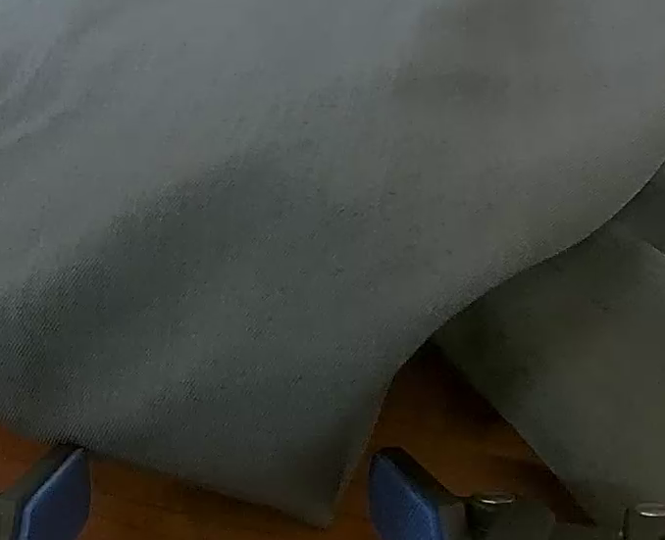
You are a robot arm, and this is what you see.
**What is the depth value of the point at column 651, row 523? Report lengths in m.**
Around 0.091 m.

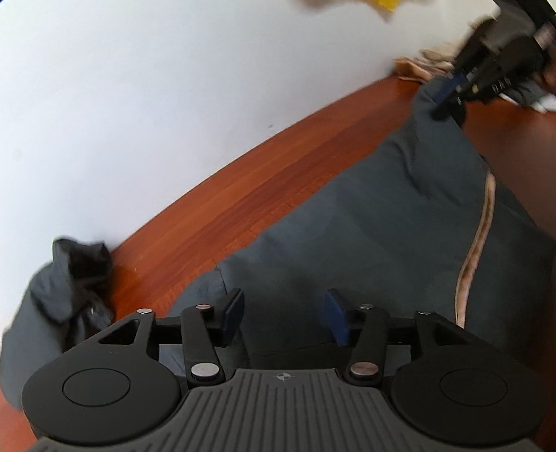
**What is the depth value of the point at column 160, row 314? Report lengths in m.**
Around 0.311 m.

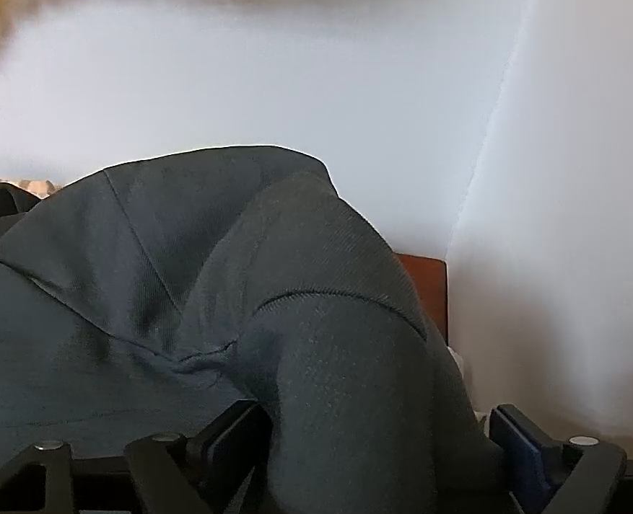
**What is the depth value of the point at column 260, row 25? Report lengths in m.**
Around 0.296 m.

